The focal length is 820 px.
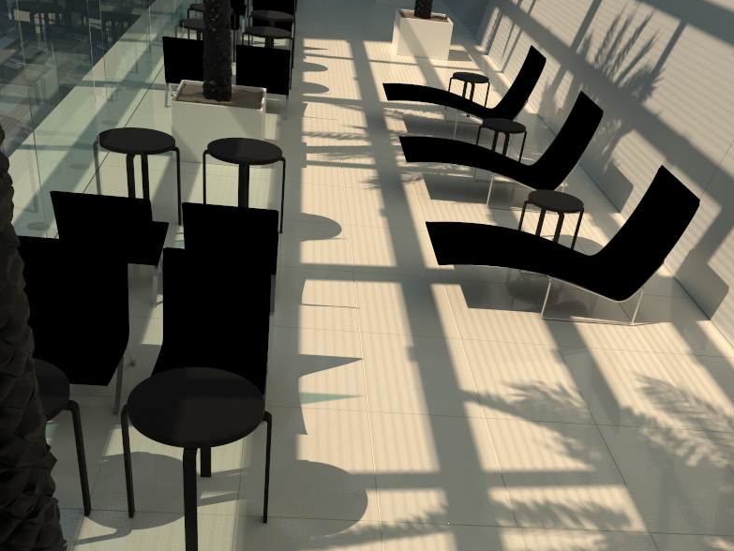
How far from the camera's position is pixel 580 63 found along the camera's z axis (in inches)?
500

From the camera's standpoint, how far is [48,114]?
690 centimetres

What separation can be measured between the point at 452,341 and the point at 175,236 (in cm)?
292

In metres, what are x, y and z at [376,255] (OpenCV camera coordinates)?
(0.09, -0.18, 8.02)

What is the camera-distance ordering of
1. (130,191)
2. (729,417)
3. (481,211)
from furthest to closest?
(481,211) > (130,191) > (729,417)

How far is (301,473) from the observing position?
486 cm

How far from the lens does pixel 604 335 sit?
7.01 metres

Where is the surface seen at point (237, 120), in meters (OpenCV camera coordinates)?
(-1.44, -1.68, 9.67)

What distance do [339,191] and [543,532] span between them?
5.63 meters

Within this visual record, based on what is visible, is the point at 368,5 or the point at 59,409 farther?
the point at 368,5

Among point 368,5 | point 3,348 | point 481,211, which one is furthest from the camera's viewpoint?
point 368,5

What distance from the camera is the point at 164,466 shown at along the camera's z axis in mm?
4791

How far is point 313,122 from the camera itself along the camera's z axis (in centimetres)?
1192

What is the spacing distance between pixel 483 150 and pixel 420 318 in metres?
3.76

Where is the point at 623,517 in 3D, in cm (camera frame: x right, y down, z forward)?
(157, 146, 480)

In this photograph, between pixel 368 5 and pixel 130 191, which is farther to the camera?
pixel 368 5

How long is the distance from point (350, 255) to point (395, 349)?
5.78ft

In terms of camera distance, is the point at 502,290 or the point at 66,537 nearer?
the point at 66,537

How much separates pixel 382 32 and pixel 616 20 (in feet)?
25.3

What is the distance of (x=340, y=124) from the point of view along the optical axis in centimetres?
1199

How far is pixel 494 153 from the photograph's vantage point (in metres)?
10.2

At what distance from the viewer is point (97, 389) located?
5.46m

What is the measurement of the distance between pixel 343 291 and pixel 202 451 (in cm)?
281
